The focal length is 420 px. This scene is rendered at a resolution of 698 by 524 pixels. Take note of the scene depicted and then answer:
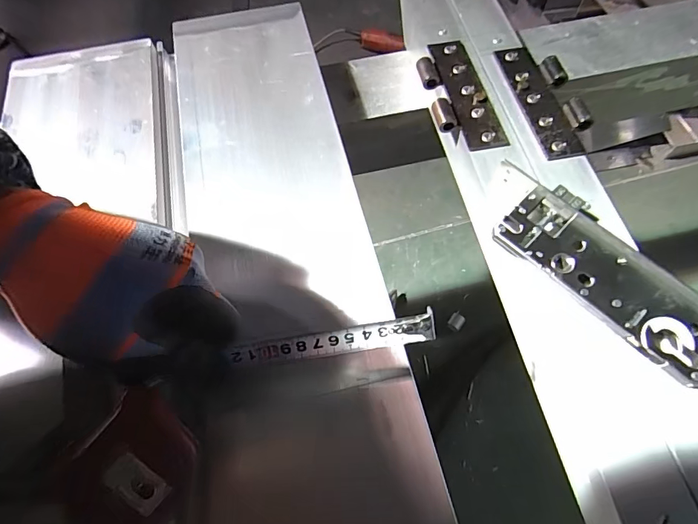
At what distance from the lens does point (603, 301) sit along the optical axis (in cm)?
31.1

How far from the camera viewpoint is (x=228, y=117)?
420 millimetres

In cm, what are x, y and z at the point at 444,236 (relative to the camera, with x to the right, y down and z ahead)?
(23.3, -6.3, 103.6)

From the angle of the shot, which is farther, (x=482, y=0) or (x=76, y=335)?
(x=482, y=0)

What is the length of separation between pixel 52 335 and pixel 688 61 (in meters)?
0.718

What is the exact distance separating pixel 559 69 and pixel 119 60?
0.464m

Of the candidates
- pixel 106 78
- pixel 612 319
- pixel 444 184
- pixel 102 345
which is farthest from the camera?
pixel 444 184

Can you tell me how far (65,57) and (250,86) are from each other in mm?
211

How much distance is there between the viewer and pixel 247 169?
0.398 meters

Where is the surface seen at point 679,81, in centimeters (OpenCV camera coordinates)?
(44.3, -24.1, 56.6)

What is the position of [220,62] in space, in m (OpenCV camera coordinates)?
(-0.139, -0.216, 0.457)

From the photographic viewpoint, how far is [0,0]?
140.6 cm

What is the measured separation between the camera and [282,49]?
18.34 inches

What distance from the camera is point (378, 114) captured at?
0.495m

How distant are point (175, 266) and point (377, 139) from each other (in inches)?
14.25

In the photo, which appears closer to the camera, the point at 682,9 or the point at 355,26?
the point at 682,9

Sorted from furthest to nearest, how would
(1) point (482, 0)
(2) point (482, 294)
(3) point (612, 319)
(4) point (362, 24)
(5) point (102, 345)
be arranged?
1. (4) point (362, 24)
2. (2) point (482, 294)
3. (1) point (482, 0)
4. (3) point (612, 319)
5. (5) point (102, 345)

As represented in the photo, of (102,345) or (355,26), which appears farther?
(355,26)

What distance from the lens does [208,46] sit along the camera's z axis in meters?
0.470

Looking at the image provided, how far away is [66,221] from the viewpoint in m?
0.218

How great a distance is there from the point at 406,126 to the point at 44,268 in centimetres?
41.0

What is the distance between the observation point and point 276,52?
463 millimetres

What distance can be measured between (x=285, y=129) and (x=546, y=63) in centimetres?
27.9
